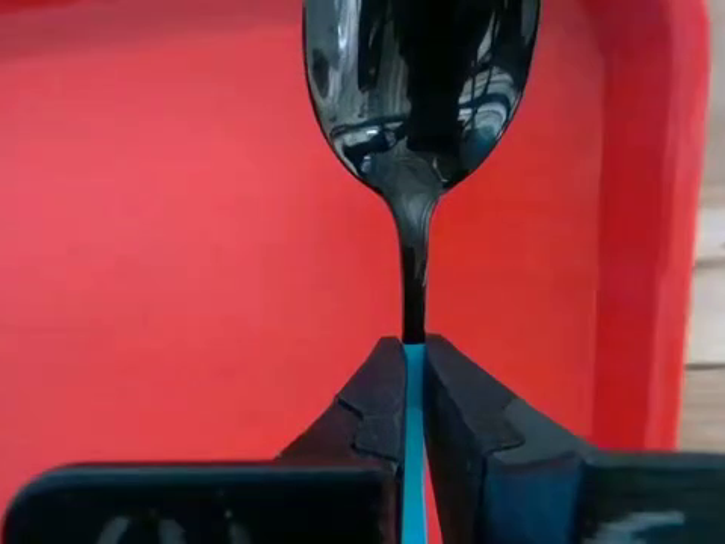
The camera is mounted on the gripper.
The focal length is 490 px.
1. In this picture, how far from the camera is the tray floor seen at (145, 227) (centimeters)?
19.1
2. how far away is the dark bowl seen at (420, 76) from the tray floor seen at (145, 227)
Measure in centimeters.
13.9
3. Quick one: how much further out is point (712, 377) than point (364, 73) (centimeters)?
8.5
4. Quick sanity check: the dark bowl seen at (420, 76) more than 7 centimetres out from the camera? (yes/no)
Yes
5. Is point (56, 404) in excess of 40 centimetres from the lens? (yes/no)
No
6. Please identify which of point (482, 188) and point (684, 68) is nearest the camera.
point (684, 68)
